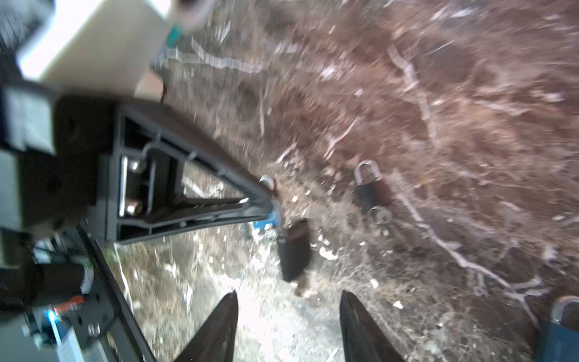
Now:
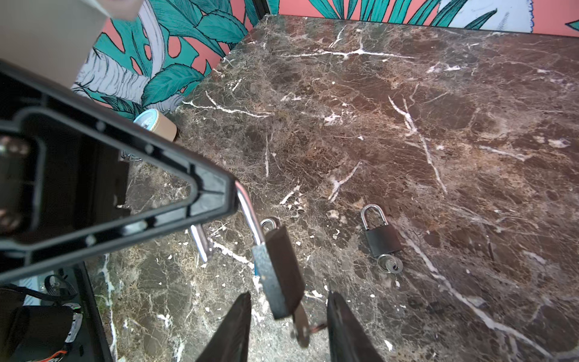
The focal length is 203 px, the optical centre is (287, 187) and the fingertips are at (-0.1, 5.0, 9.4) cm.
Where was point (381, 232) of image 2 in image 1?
[373, 187]
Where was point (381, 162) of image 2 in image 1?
[377, 119]
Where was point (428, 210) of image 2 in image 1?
[419, 165]
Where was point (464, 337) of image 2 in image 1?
[439, 275]
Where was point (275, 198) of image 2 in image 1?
[271, 157]
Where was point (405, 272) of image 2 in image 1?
[393, 223]
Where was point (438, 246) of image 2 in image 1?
[425, 199]
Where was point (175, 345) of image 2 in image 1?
[183, 291]
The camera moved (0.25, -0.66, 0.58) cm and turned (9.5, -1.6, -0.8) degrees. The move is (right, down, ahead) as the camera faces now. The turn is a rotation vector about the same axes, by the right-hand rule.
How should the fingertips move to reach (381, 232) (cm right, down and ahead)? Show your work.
Same point in image 1: (373, 187)
Lens distortion: small, but non-square pixels can throw off triangulation
Depth by eye: about 23.2 cm
Right of the camera: about 10.8 cm
Down from the camera: about 4.8 cm
From the fingertips = (right, down, depth) - fingertips = (10.8, 4.8, 23.2) - (-0.1, 5.0, 9.4) = (10.9, -0.2, 13.8) cm
If I closed now, would that point be between the fingertips? no
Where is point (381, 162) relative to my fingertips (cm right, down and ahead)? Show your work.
Same point in image 1: (377, 119)
Lens distortion: small
Corrected for the turn = (377, 119) rotated by (-9.5, 1.6, 0.8) degrees = (381, 155)
Disparity in y = 155 - 162 = -7 px, too small to triangulate
Depth by eye: about 28.2 cm
Right of the camera: about 13.1 cm
Down from the camera: about -3.3 cm
From the fingertips = (right, down, depth) - fingertips = (13.1, -3.3, 28.2) - (-0.1, 5.0, 9.4) = (13.2, -8.3, 18.8) cm
If I closed now, would that point be between the fingertips? no
